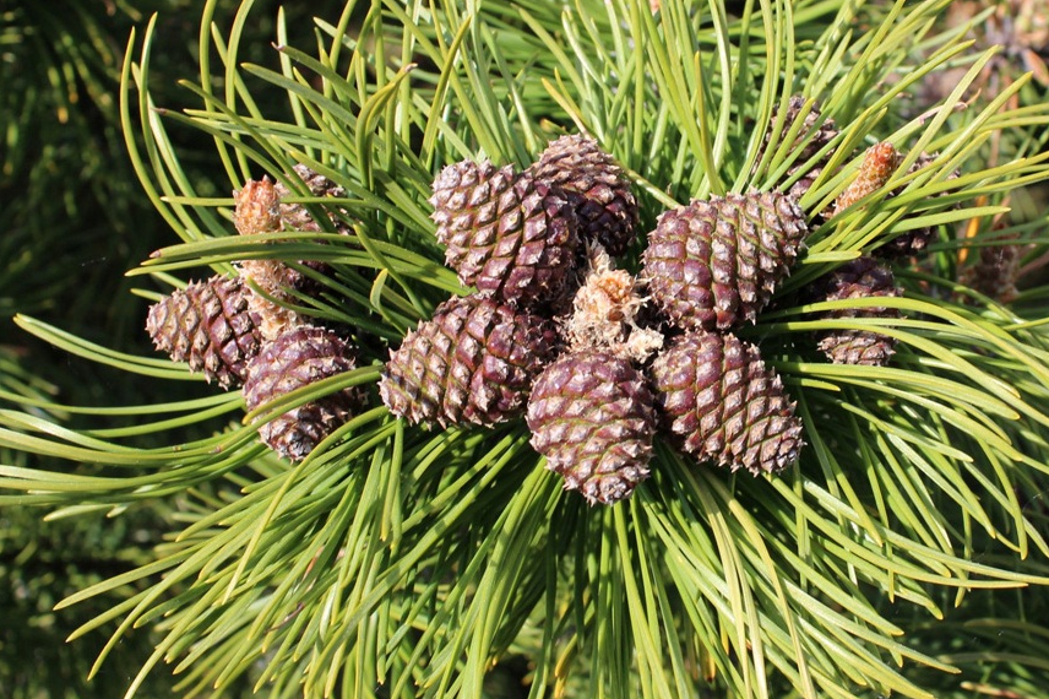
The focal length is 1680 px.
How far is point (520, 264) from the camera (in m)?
0.270
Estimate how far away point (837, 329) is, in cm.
28.5
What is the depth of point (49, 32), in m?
0.391
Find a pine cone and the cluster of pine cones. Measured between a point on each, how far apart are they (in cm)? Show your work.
Pine cone: at (466, 364), depth: about 26.7 cm
Cluster of pine cones: at (559, 314), depth: about 28.4 cm
Offset across the image: about 1.6 cm
Depth offset = 28.4 - 26.7 = 1.7 cm
Straight-line distance = sqrt(offset across the image^2 + depth offset^2) = sqrt(1.6^2 + 1.7^2) = 2.3 cm
